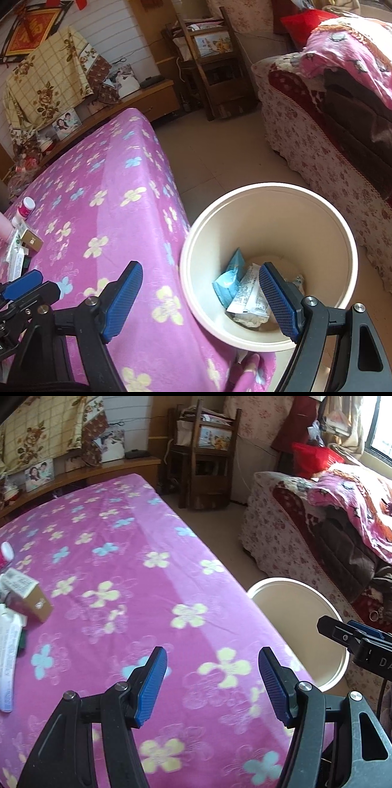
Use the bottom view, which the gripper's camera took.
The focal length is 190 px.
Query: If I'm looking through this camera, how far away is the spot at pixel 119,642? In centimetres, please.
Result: 17.6 centimetres
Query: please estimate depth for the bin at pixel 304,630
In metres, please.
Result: 0.421 metres
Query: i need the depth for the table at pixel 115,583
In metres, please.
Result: 0.227 metres
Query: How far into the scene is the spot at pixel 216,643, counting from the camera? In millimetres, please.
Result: 186 millimetres
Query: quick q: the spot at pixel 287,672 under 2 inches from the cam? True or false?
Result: false
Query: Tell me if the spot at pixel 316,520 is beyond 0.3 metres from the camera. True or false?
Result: true
